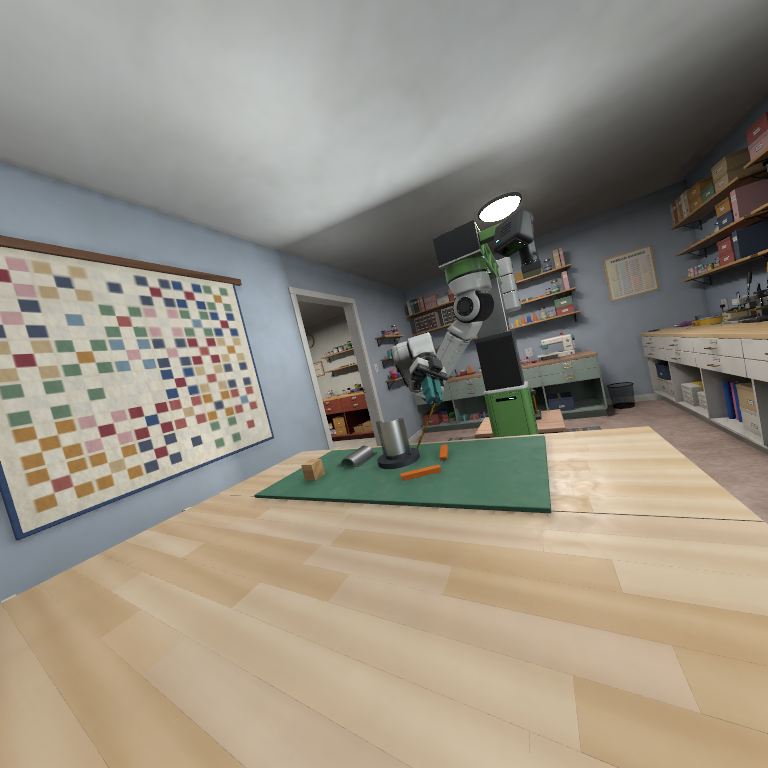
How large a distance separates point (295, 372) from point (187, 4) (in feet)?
6.279

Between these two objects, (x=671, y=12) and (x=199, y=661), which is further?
(x=671, y=12)

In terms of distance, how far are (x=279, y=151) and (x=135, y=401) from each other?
1.544 metres

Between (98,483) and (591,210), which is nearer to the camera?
(98,483)

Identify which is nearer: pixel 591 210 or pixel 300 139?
pixel 300 139

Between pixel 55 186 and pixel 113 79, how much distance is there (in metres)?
0.698

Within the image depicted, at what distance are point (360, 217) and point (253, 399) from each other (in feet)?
5.614

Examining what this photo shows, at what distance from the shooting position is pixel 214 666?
0.932 ft

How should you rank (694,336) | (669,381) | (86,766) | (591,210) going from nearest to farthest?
(86,766) < (694,336) < (669,381) < (591,210)

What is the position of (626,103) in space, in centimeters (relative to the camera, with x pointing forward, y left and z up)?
(173.9, -153.4, 177.4)

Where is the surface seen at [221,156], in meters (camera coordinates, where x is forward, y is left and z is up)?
(1.441, 0.851, 1.192)

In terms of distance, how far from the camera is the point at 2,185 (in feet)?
3.943

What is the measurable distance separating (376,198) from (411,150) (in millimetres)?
454

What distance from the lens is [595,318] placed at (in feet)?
11.891

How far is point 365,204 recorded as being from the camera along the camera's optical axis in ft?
7.016

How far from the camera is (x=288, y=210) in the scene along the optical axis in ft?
6.542

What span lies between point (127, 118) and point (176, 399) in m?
1.298

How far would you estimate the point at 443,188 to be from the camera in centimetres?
217.1

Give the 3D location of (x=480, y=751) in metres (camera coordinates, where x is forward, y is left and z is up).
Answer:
(0.180, -0.063, -0.241)

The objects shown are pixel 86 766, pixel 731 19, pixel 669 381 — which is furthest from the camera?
pixel 669 381

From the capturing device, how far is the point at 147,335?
1542 millimetres

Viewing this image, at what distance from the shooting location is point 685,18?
1298 millimetres

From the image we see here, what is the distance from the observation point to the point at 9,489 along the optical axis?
1.073 meters
